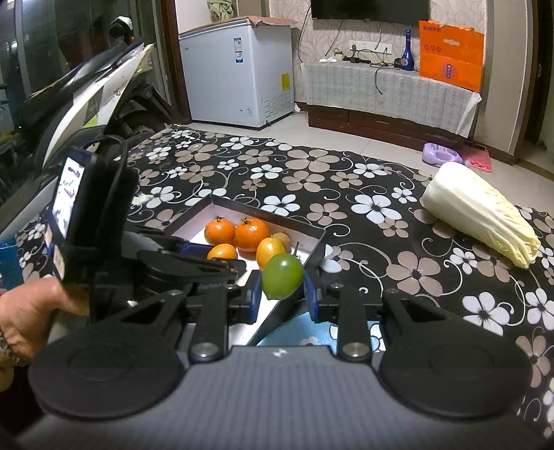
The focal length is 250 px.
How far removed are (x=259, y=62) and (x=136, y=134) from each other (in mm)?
1020

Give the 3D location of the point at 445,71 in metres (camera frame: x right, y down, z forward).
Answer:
(0.991, -0.855, 1.143)

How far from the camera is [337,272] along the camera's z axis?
28.2 centimetres

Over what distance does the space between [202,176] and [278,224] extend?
9.59 inches

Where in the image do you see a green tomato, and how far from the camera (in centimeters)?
[282,275], 13.9 centimeters

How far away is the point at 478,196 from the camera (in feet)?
0.870

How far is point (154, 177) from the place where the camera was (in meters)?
0.493

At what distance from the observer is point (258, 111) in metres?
1.824

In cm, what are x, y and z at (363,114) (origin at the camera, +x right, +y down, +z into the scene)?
(56.0, -67.7, 161.5)

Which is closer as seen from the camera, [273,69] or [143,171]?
[143,171]

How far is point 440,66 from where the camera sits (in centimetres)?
114.4

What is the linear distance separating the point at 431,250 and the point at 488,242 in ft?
0.302

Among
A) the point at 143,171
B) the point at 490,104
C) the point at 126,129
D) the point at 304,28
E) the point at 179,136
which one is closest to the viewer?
the point at 143,171

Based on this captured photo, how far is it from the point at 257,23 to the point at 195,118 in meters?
1.107

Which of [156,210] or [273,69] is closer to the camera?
[156,210]

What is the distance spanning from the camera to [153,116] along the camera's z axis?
1310 mm

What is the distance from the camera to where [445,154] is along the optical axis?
132.0cm

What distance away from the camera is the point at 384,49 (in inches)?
61.96
